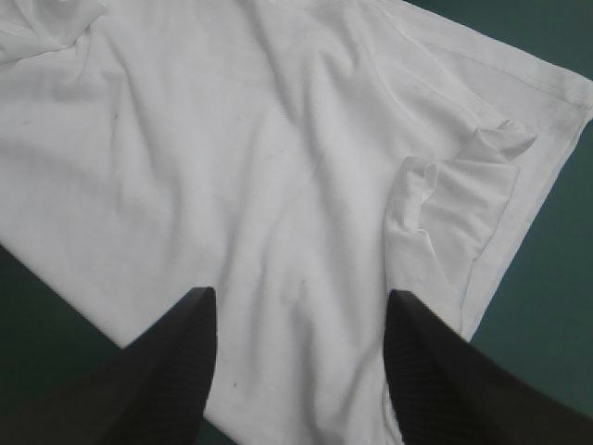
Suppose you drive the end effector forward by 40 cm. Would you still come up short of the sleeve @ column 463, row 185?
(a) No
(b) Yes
(a)

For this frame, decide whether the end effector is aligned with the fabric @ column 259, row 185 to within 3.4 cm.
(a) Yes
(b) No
(b)

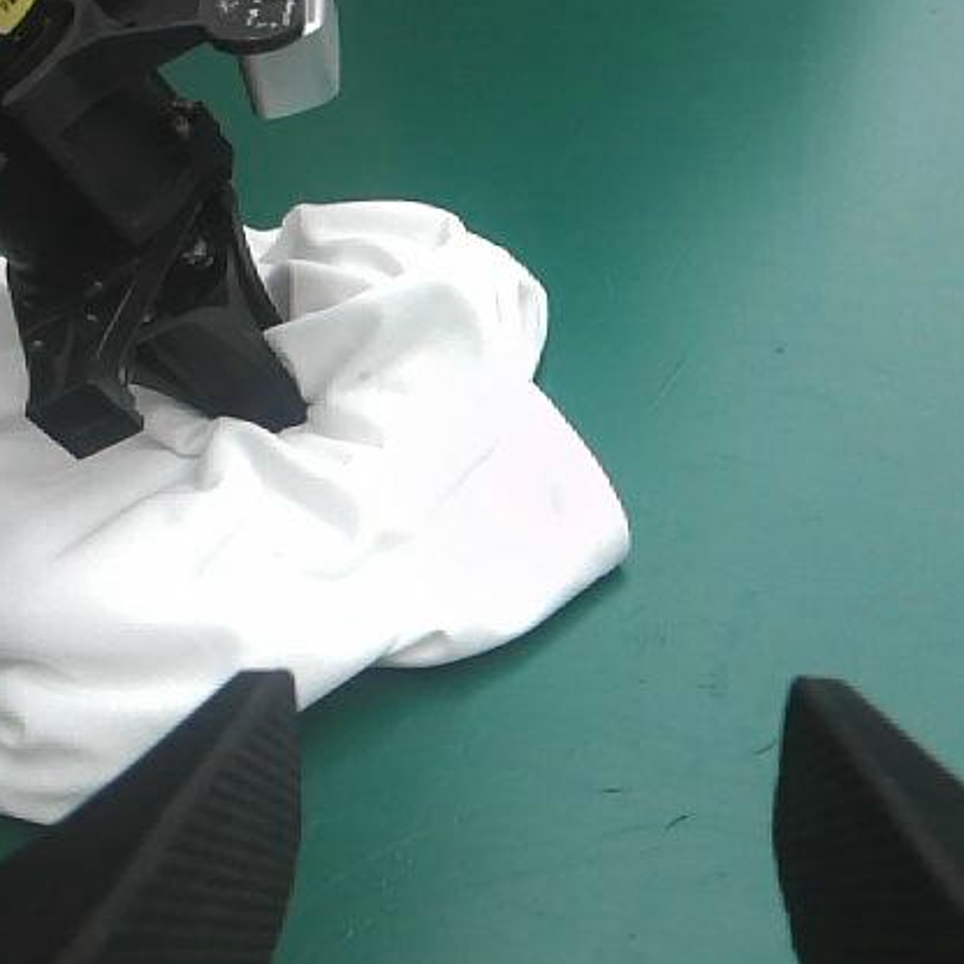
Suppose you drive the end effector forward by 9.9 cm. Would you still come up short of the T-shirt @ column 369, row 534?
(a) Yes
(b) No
(a)

